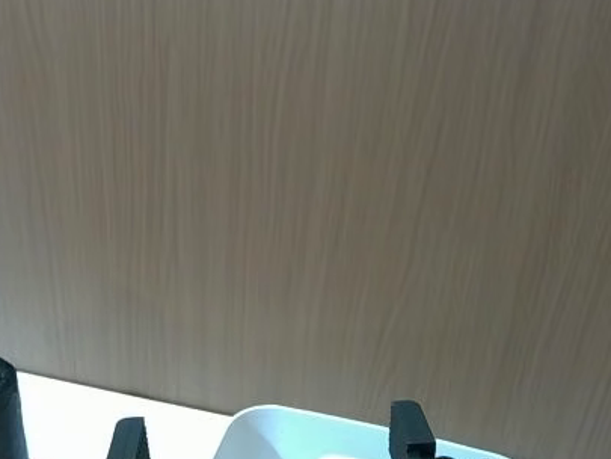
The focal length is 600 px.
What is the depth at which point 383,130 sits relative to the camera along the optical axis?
0.425 meters

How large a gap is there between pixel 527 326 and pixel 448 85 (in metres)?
0.197

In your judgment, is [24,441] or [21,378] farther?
[21,378]

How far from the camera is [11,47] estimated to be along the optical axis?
0.440 metres

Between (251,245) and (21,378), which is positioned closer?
(251,245)

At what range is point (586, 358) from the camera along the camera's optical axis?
0.473m

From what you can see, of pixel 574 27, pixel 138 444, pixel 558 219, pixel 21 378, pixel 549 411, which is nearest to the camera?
pixel 138 444

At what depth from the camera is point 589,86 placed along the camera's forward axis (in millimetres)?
395

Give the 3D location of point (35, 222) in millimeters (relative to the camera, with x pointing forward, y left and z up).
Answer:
(500, 236, 6)

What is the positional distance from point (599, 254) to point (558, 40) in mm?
154

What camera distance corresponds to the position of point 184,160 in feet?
1.499

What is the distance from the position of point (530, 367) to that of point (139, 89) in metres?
0.373

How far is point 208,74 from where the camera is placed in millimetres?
427

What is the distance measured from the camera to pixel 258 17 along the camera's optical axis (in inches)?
15.98

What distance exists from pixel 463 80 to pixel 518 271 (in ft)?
0.485

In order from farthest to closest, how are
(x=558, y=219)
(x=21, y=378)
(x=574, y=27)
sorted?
(x=21, y=378) > (x=558, y=219) > (x=574, y=27)

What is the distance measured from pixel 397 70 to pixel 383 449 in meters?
0.250

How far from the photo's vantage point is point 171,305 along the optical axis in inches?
20.24

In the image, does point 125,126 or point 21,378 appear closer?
point 125,126

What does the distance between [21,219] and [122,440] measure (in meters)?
0.415

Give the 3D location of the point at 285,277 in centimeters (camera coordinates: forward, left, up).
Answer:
(48.5, 1.7, -3.9)

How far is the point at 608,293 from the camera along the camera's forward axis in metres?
0.450

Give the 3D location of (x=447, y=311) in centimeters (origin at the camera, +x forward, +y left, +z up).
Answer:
(47.6, -11.0, -6.5)
